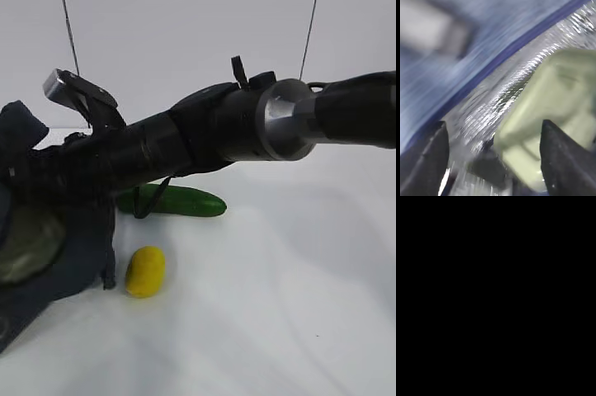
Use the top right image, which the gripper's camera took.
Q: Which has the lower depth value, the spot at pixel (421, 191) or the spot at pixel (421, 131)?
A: spot at pixel (421, 191)
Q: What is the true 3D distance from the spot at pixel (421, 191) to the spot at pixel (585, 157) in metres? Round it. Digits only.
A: 0.06
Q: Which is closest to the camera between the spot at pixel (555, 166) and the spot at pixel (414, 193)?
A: spot at pixel (414, 193)
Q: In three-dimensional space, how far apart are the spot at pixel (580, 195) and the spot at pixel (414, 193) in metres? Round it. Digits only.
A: 0.05
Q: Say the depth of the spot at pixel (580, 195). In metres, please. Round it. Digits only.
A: 0.07
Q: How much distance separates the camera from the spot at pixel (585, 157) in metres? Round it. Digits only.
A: 0.08
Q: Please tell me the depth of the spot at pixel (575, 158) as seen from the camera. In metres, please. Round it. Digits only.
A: 0.08
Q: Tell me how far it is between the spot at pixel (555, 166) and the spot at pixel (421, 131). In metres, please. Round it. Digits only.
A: 0.07
